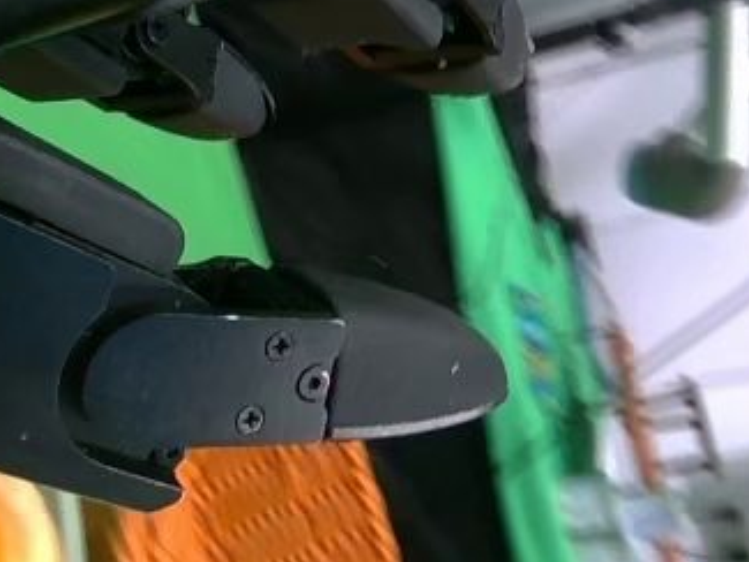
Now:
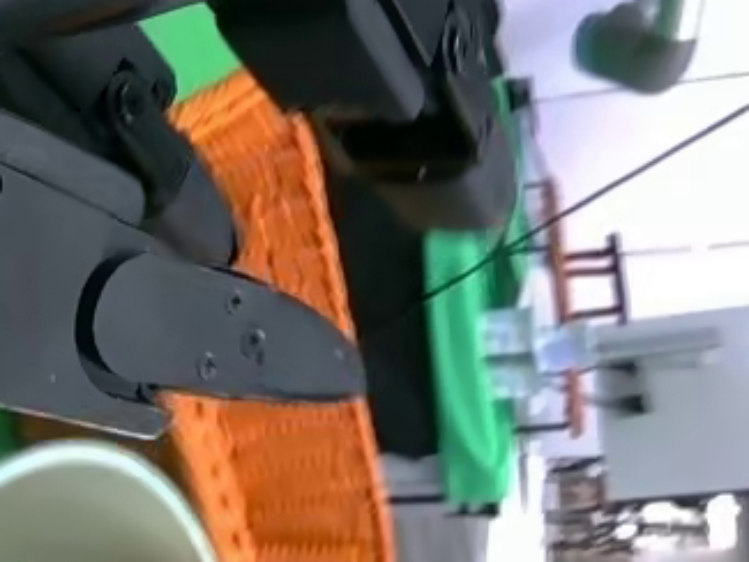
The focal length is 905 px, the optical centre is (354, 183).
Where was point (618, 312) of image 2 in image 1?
[709, 468]
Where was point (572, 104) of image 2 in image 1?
[632, 233]
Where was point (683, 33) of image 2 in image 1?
[735, 153]
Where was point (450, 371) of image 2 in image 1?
[530, 553]
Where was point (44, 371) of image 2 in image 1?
on the gripper
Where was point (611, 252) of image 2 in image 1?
[691, 404]
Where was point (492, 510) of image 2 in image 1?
out of view
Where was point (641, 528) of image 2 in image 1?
out of view
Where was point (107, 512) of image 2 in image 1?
out of view
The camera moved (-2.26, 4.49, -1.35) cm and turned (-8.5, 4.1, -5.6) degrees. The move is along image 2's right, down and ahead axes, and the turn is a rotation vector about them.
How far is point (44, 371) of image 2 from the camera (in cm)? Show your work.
Same point in image 1: it moves with the camera, so can't triangulate
Depth: about 9.3 cm
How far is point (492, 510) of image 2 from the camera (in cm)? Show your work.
Same point in image 1: out of view, so can't triangulate
Depth: about 103.0 cm
